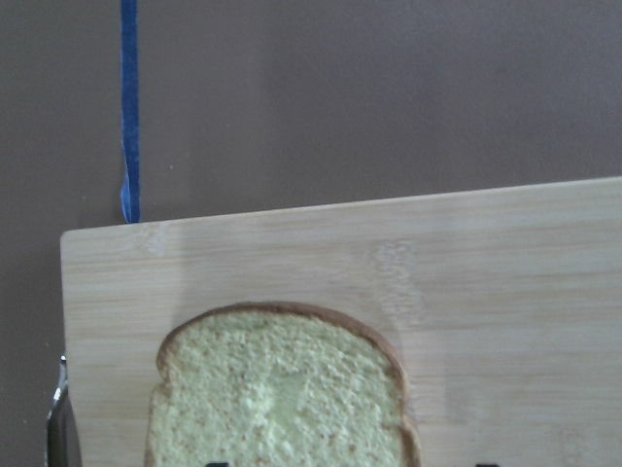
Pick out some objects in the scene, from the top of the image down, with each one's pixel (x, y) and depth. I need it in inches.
blue tape strip: [130, 189], 9.2 in
wooden cutting board: [501, 308], 7.1 in
bread slice: [269, 384], 7.1 in
shiny metal utensil: [62, 446], 9.0 in

